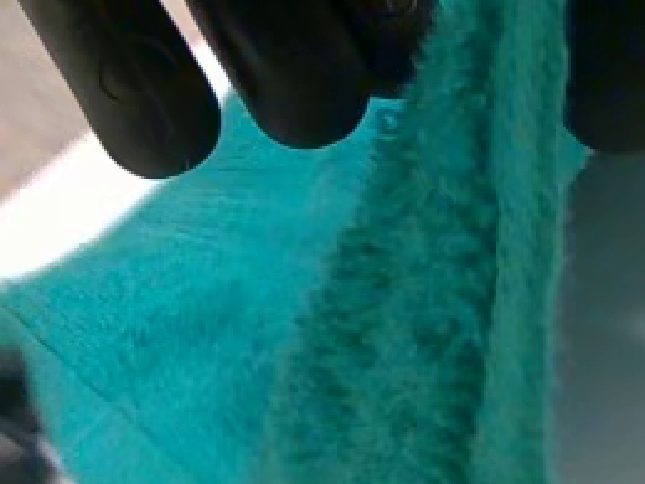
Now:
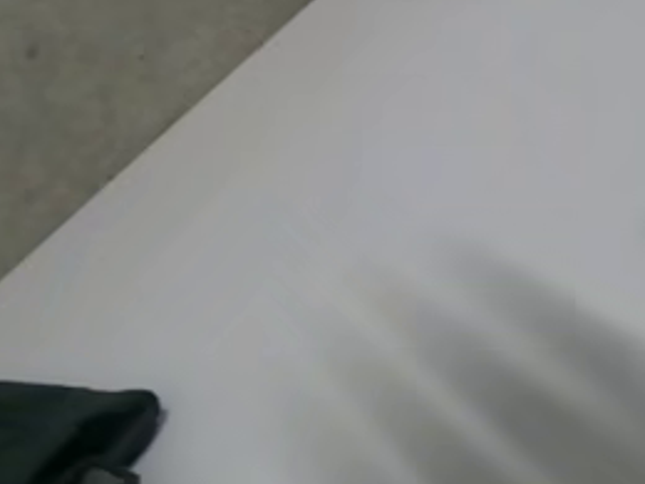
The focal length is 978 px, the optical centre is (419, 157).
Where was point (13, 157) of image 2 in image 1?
out of view
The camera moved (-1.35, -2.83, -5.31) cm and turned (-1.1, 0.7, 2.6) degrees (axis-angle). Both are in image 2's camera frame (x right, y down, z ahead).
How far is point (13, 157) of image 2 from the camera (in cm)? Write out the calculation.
Match in image 1: out of view, so can't triangulate
Depth ≈ 65.2 cm
